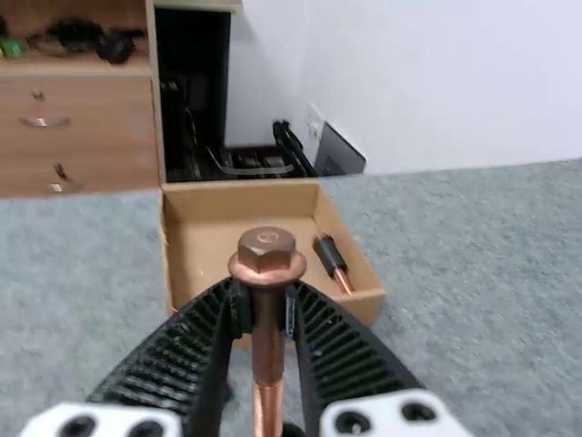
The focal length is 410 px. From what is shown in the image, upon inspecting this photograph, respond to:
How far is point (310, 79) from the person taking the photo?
153.3 cm

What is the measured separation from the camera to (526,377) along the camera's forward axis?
0.298 meters

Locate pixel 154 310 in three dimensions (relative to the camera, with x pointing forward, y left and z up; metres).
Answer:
(0.339, 0.103, -0.079)

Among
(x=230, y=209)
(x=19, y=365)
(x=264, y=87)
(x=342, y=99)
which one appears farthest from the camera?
(x=264, y=87)

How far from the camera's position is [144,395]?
82 mm

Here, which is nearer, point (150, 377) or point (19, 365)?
point (150, 377)

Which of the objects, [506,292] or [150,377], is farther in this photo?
[506,292]

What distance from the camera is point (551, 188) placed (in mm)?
500

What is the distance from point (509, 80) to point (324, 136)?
76.1 centimetres

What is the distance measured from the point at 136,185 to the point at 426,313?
1088 mm

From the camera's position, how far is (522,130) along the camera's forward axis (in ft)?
2.366

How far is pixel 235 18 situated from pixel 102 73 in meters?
0.614

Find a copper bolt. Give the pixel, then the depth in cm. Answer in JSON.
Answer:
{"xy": [265, 259], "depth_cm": 11.9}

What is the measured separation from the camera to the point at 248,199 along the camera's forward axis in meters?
0.399

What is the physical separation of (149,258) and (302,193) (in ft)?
0.519

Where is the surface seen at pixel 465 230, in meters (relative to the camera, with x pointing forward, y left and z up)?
(0.431, -0.193, -0.017)

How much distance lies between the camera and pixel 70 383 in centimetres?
28.7

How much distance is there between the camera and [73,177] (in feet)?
3.926
